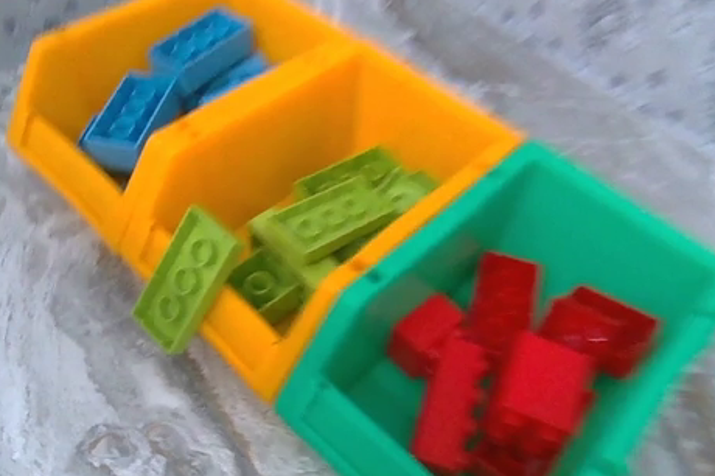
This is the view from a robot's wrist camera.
Q: Estimate the blue brick at (213, 44)'s real width, not how big it looks in the image.
[A] 0.236 m
[B] 0.073 m
[C] 0.040 m
[D] 0.131 m
A: C
Q: For the blue brick at (213, 44) and the green container, whose distance to the camera is larger?
[A] the green container
[B] the blue brick
A: B
Q: width of the red lego at (417, 343)?
[A] 0.045 m
[B] 0.023 m
A: B
Q: What's the biggest dimension of the red lego at (417, 343)?
[A] 0.014 m
[B] 0.043 m
[C] 0.025 m
A: B
Q: Longest visible extent of the lime green brick at (199, 259)?
[A] 0.011 m
[B] 0.020 m
[C] 0.065 m
[D] 0.036 m
A: C
Q: what is distance of the lime green brick at (199, 259) to the camera
[A] 0.281 m
[B] 0.592 m
A: A
